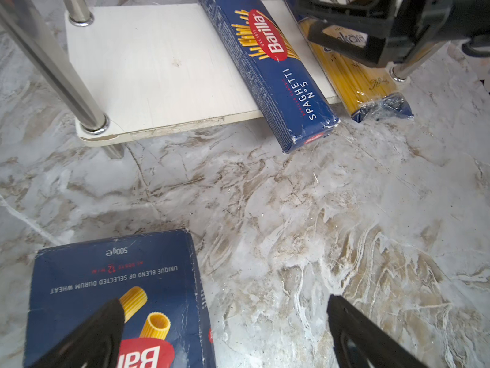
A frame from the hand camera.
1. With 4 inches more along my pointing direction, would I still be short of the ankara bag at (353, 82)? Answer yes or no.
yes
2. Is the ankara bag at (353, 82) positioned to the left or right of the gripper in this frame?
To center on the ankara bag at (353, 82), the arm must translate right.
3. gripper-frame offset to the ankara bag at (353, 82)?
Measured from the fingertips in the gripper's own frame, the ankara bag at (353, 82) lies 7.0 inches right, 3.3 inches up and 10.2 inches forward.
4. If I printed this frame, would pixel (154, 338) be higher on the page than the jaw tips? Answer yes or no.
No.
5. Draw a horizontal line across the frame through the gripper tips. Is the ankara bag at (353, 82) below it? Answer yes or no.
No.
